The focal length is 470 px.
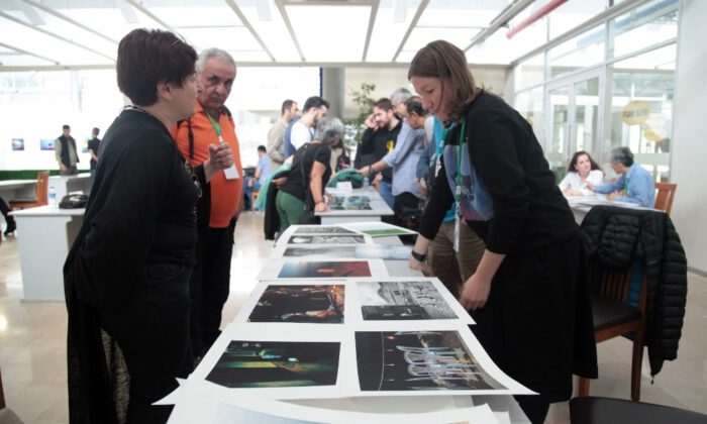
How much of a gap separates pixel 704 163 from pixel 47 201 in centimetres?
882

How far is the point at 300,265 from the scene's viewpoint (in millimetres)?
1354

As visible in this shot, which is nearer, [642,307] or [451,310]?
[451,310]

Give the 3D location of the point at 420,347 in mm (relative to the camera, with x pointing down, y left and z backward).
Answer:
(225, -111, -770)

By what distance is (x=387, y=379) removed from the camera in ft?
2.18

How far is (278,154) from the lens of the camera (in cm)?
511

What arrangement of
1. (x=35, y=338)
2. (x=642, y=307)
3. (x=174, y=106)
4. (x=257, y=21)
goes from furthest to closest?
(x=257, y=21)
(x=35, y=338)
(x=642, y=307)
(x=174, y=106)

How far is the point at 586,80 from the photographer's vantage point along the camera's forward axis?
6.95 m

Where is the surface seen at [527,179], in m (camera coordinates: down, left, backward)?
(-0.08, -0.42, -1.13)

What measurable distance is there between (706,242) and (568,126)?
3.75 m

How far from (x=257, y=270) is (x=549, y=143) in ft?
21.0

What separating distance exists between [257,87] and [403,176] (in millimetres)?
7929

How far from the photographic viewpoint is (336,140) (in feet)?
9.77

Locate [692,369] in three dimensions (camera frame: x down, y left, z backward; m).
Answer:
(0.79, -1.68, -2.31)

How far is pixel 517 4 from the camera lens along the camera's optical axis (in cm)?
620

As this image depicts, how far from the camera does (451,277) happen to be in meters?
2.08

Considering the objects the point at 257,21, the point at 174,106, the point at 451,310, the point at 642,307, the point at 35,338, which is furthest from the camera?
the point at 257,21

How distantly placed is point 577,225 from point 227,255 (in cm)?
141

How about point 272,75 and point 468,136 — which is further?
point 272,75

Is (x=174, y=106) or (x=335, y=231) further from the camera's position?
(x=335, y=231)

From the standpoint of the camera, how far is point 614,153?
4.72m

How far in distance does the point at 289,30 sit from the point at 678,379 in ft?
22.4

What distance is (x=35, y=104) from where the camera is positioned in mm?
10578
